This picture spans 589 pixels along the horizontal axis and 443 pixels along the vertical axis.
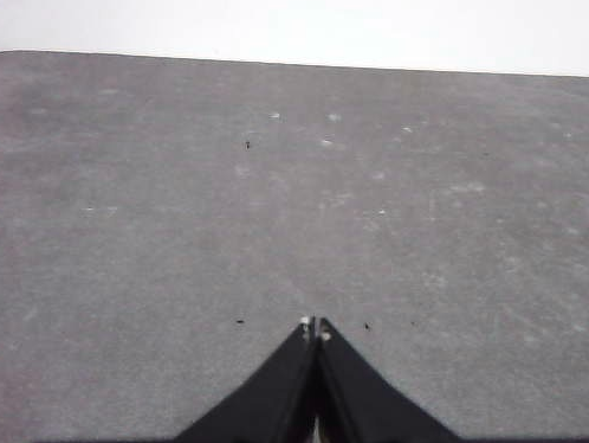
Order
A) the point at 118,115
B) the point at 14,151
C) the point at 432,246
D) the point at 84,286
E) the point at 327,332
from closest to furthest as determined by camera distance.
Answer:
the point at 327,332
the point at 84,286
the point at 432,246
the point at 14,151
the point at 118,115

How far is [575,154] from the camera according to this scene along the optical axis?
0.55m

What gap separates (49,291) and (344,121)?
1.203 feet

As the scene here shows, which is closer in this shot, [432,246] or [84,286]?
[84,286]

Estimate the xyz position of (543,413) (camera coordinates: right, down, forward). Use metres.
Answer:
(0.125, 0.097, 0.266)

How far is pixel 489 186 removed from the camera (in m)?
0.48

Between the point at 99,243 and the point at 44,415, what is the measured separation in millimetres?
140

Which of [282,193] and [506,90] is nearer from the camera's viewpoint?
[282,193]

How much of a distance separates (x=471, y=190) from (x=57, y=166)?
355mm

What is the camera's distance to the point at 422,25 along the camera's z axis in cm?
74.8

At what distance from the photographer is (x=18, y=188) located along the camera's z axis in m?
0.42

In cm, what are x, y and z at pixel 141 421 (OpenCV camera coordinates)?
(-7.1, 9.3, 25.2)

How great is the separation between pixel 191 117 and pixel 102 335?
32.5cm

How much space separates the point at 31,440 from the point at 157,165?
0.898 ft

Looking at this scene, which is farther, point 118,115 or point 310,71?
point 310,71

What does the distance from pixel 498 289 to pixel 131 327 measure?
230 millimetres

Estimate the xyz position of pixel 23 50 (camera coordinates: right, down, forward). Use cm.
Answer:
(-35.9, -22.6, 73.2)

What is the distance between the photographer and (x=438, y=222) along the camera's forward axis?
16.52 inches

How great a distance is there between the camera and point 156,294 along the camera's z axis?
0.33 m

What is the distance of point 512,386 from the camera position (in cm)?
28.0

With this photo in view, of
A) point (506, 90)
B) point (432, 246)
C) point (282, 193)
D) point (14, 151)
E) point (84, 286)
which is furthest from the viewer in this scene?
point (506, 90)

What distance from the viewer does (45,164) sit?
46.3cm

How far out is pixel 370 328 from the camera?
1.022 ft
